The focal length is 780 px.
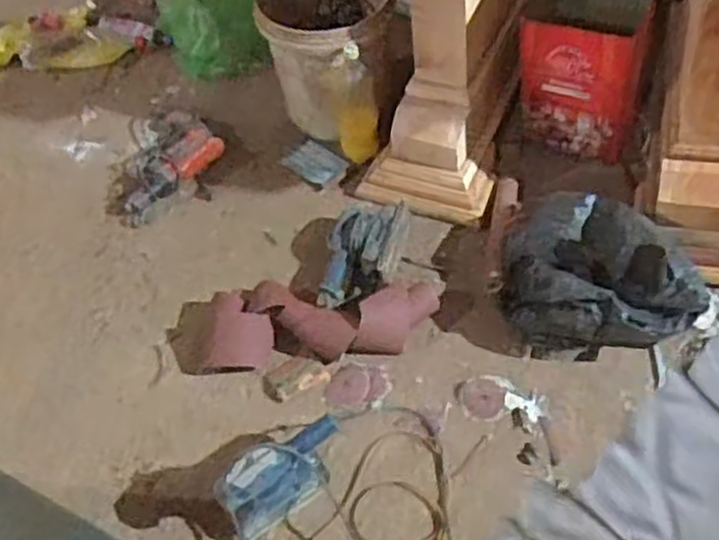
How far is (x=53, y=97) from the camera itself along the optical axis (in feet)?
6.893

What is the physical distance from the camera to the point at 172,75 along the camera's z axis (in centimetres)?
203.7

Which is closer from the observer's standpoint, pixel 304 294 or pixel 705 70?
pixel 705 70

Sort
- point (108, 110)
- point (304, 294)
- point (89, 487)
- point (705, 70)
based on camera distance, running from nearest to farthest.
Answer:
point (705, 70) < point (89, 487) < point (304, 294) < point (108, 110)

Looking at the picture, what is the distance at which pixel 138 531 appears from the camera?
1.381 m

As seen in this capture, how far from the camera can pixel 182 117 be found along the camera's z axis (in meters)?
1.975

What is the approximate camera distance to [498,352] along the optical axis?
1492mm

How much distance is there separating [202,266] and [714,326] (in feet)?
3.475

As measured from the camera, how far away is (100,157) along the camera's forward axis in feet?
6.452

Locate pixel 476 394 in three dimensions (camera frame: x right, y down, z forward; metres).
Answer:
(0.223, 0.234, 1.448)

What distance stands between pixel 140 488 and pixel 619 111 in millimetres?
1219

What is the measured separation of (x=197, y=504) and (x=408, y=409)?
406mm

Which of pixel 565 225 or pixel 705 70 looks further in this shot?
pixel 565 225

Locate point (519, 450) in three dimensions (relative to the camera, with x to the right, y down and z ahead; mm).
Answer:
(288, 321, 1376)

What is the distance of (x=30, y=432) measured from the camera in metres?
1.439

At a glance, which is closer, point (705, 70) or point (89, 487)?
point (705, 70)

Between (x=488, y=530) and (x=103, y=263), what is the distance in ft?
3.198

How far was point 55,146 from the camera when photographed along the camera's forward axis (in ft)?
6.413

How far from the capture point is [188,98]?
6.536 ft

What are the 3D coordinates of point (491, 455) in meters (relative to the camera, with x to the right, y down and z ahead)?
(0.238, 0.330, 1.376)

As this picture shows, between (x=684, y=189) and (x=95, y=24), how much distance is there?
1.648 metres

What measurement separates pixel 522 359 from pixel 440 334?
0.167 m

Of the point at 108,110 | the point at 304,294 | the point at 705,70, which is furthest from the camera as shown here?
the point at 108,110
